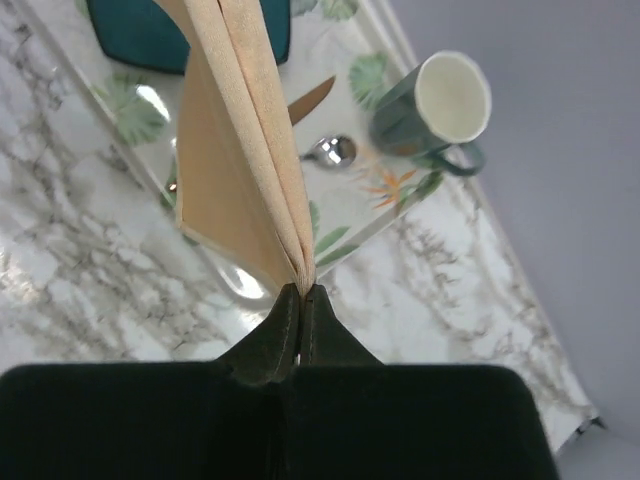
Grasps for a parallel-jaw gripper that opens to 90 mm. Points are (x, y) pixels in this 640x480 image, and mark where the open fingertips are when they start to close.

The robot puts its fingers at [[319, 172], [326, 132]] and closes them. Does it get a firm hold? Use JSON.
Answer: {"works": true}

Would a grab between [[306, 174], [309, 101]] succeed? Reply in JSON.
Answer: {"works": false, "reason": "slips"}

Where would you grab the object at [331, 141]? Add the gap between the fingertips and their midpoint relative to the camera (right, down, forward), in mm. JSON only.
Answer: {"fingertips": [[331, 190], [336, 119]], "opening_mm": 79, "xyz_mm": [12, -96, 429]}

